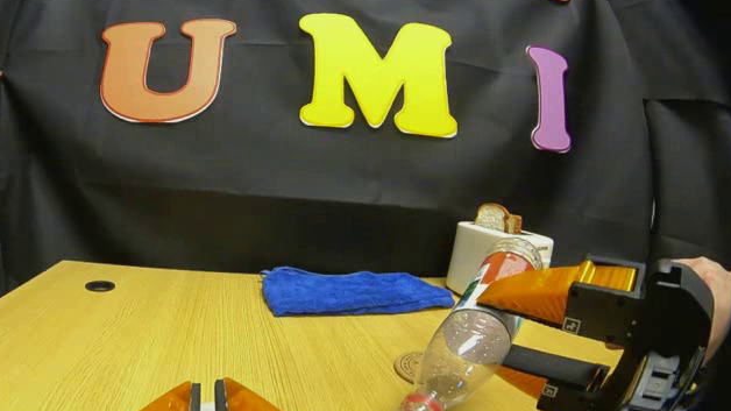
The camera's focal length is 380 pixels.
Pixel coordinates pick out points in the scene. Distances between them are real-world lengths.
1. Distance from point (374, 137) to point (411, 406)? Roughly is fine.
Estimated: 58 cm.
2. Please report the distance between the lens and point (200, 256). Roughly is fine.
That's 62 cm.
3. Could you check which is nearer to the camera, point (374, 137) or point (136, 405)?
Point (136, 405) is nearer the lens.
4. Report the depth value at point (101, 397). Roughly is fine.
20 cm, roughly.
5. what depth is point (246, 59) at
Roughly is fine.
Close to 65 cm.
